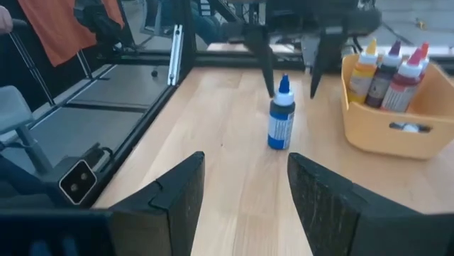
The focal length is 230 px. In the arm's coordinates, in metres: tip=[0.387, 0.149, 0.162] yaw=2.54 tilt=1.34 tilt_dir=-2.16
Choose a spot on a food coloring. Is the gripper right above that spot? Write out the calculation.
Food coloring: pixel (389, 67)
Where the gripper would land: below the image
Offset right in the image ≈ 0.246 m
Offset up in the image ≈ 0.277 m
Image right, in the arm's axes = (cos(yaw), sin(yaw)) = (cos(2.54), sin(2.54)) = (-0.824, 0.566)
Image up, in the arm's axes = (-sin(yaw), cos(yaw)) = (-0.566, -0.824)
Move = offset right × image right + offset up × image up = 0.246 × (-0.824, 0.566) + 0.277 × (-0.566, -0.824) = (-0.359, -0.089) m
Goal = tip + move = (0.387, 0.149) + (-0.359, -0.089) = (0.028, 0.060) m
Distance to move = √((-0.359)² + (-0.089)²) = 0.370 m
Lined up (within 0.02 m)? 0.370 ≥ 0.02, so no
